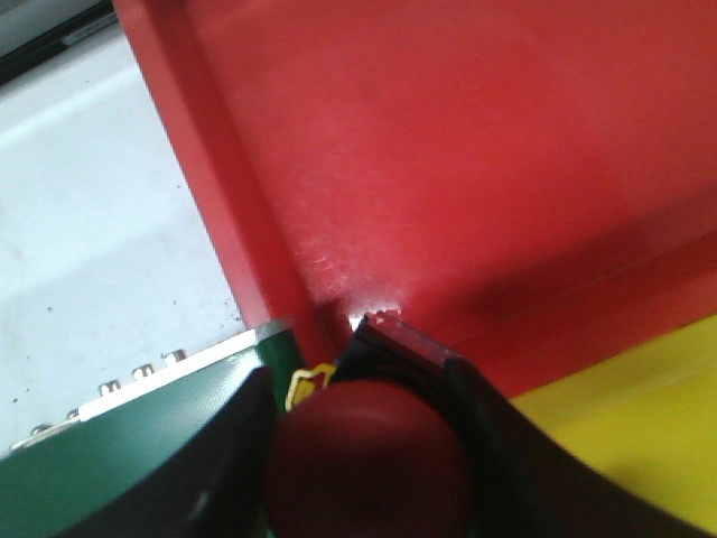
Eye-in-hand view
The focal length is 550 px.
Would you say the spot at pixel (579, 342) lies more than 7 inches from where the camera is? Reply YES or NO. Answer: YES
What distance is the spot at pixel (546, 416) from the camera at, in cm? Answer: 23.4 centimetres
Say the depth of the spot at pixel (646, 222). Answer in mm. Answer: 238 millimetres
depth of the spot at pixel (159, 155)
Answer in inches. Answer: 10.9 inches
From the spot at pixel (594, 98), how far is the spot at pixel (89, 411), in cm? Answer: 24.1 centimetres
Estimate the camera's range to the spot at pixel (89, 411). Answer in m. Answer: 0.198 metres
